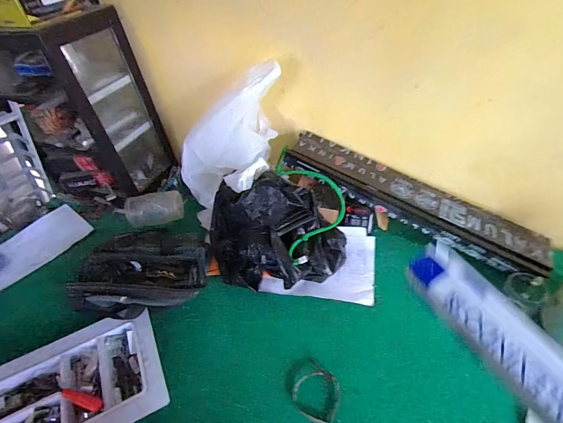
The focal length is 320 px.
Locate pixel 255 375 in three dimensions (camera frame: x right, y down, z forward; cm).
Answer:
(-5.4, 34.7, 64.6)

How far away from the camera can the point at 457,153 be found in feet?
2.577

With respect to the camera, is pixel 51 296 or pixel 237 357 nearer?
pixel 237 357

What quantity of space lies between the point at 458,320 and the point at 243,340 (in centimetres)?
47.2

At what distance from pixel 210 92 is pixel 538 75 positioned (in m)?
0.822

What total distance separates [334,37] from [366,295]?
0.611 m

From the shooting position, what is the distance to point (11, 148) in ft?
3.553

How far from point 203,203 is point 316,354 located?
61.7cm

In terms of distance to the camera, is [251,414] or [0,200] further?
[0,200]

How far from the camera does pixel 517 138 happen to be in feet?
2.287

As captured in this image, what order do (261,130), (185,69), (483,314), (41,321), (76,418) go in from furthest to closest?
(41,321) > (185,69) > (261,130) > (76,418) > (483,314)

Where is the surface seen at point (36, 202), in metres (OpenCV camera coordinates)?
(-0.878, -0.028, 1.147)

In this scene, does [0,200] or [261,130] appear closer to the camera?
[261,130]

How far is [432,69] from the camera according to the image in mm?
721

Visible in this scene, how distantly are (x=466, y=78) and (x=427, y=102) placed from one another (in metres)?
0.088

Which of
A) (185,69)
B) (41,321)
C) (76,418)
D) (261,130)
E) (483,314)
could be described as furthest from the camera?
(41,321)

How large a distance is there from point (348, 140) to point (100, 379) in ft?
2.693

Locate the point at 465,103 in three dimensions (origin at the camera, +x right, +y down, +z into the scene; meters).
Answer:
(0.406, -0.235, 0.718)

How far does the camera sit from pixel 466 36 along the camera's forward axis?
650mm

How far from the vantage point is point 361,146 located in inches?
35.07

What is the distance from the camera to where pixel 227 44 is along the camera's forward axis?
88.9 cm

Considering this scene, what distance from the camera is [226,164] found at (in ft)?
3.002

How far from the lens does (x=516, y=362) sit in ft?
1.127
